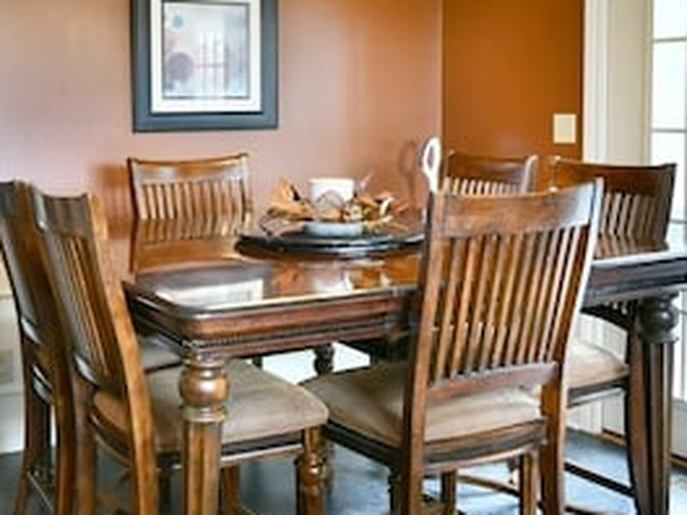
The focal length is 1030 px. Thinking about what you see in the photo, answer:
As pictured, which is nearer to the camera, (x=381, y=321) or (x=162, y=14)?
(x=381, y=321)

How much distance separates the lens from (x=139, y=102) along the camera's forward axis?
13.1 feet

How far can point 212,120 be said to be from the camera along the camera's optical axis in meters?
4.18

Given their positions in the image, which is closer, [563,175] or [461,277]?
[461,277]

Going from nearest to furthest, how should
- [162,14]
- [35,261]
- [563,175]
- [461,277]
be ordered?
[461,277]
[35,261]
[563,175]
[162,14]

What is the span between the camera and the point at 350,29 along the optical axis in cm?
450

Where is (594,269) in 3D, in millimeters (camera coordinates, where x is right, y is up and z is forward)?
(622, -24, 2655)

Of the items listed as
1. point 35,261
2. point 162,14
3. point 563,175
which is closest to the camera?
point 35,261

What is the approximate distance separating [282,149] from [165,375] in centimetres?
191

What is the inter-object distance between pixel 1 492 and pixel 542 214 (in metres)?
2.15

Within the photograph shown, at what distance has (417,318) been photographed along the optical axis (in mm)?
2249

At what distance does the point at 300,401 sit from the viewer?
2434 mm

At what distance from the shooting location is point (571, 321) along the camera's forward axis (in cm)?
243

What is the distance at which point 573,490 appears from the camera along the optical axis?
356cm

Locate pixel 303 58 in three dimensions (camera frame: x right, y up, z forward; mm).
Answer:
(-176, 864, 4400)

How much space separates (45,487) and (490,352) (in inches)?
59.1

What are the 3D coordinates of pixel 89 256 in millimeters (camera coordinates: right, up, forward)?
(-541, 3, 2152)

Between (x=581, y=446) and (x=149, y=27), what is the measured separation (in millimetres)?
2306

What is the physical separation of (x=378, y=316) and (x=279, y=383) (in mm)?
363

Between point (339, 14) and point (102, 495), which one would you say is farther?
point (339, 14)

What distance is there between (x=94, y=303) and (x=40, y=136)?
1.78 meters

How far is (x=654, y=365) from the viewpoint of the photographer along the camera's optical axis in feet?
9.44

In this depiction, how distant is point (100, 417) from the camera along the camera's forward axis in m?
2.47
